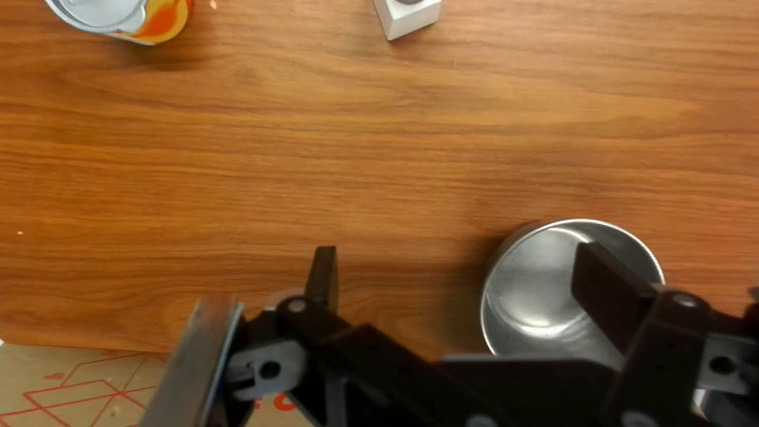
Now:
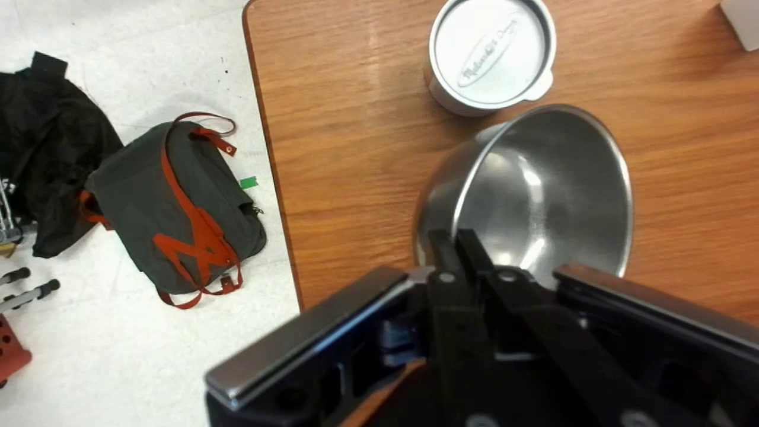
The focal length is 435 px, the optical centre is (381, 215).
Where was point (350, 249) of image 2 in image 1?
[23, 140]
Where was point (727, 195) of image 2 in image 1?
[372, 165]
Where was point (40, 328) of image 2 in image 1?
out of view
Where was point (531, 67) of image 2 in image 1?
out of view
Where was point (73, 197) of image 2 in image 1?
out of view
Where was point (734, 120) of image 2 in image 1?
[385, 97]
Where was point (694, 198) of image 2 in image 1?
[344, 162]
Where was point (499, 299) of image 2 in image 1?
on the gripper
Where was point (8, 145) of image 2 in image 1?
out of view
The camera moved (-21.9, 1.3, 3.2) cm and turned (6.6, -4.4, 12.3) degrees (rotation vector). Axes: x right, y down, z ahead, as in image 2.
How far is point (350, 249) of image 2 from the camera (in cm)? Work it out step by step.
Same point in image 1: (23, 140)
Lens distortion: small
With the camera's turn undone = (23, 140) rotated by (-6.6, 4.4, -12.3) degrees = (75, 263)
Parallax in x = 75 - 350 = -275 px
Pixels from centre = 75 - 381 = -306 px
Depth = (focal length * move right - pixels from centre * move ahead) / parallax = (435 * (-21.9) - (-306) * 3.2) / (-275) = (-9526.5 - (-979.2)) / (-275) = -8547.3 / (-275) = 31.1 cm
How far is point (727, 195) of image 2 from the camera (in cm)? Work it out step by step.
Same point in image 1: (372, 165)
Lens distortion: small
With the camera's turn undone = (372, 165) rotated by (-6.6, 4.4, -12.3) degrees = (400, 214)
Parallax in x = 400 - 727 = -327 px
Pixels from centre = 400 - 381 = 19 px
Depth = (focal length * move right - pixels from centre * move ahead) / parallax = (435 * (-21.9) - 19 * 3.2) / (-327) = (-9526.5 - 60.8) / (-327) = -9587.3 / (-327) = 29.3 cm
